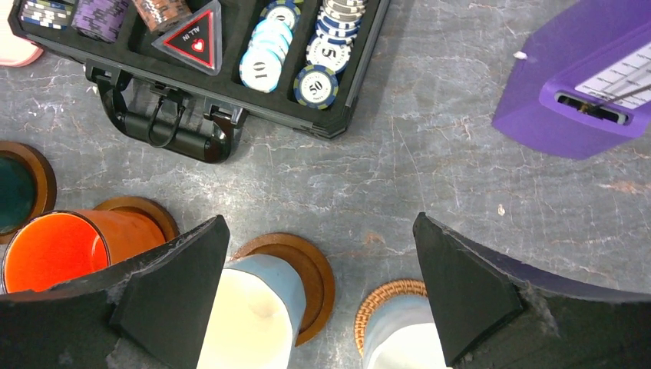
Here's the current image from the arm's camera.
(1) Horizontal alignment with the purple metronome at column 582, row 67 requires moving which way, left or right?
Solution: Right, judging by the image.
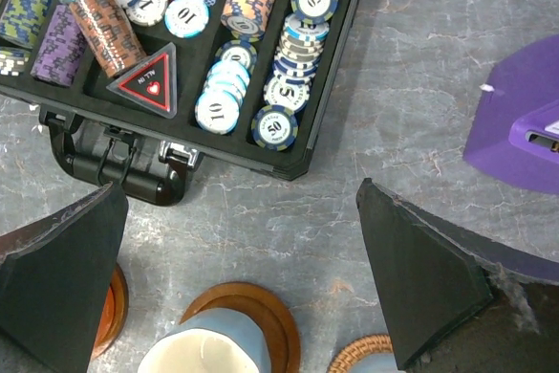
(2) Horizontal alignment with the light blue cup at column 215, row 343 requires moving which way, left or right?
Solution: Left, judging by the image.
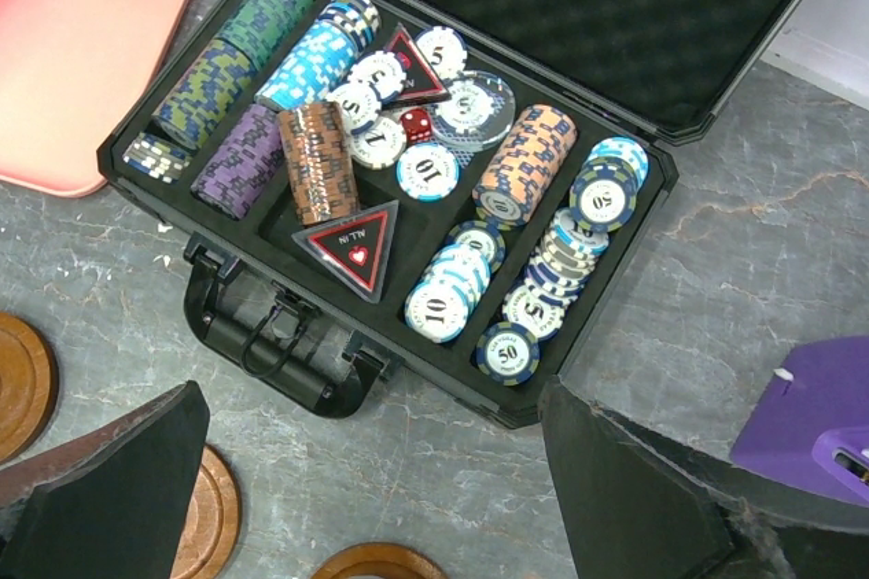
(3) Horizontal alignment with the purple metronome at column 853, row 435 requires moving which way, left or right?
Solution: Right, judging by the image.
